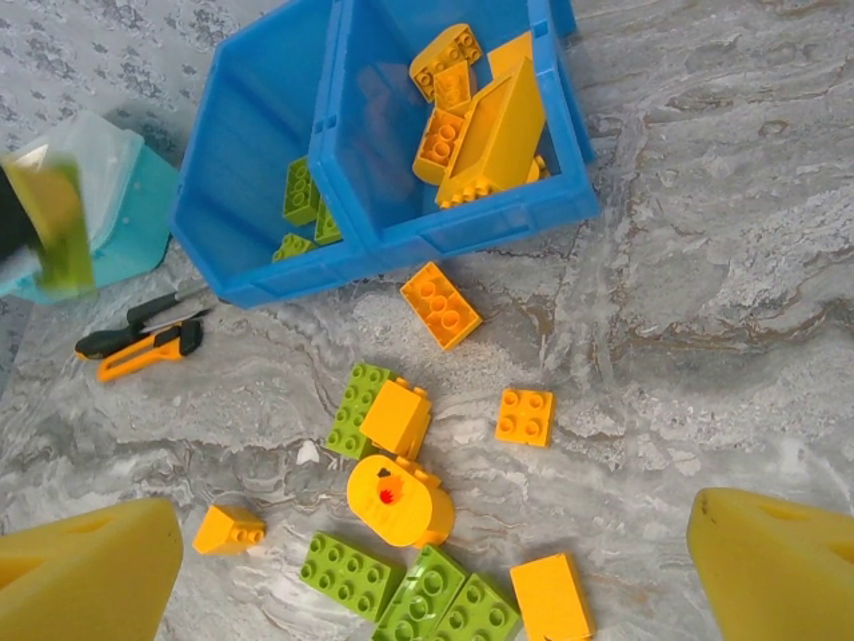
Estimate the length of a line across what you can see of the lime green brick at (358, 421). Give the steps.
Real span ≈ 6.3 cm
Endpoints: (349, 457), (373, 367)
Span in the image = sqrt((373 - 349)^2 + (457 - 367)^2) = 93 px
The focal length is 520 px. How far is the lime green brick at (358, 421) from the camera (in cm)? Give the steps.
Distance = focal length * real span / span in the image = 520 * 6.3 / 93 = 35.2 cm
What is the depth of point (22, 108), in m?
0.612
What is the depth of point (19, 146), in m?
0.661
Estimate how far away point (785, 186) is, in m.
0.295
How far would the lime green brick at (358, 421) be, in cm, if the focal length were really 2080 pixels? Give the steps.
Distance = focal length * real span / span in the image = 2080 * 6.3 / 93 = 140.9 cm
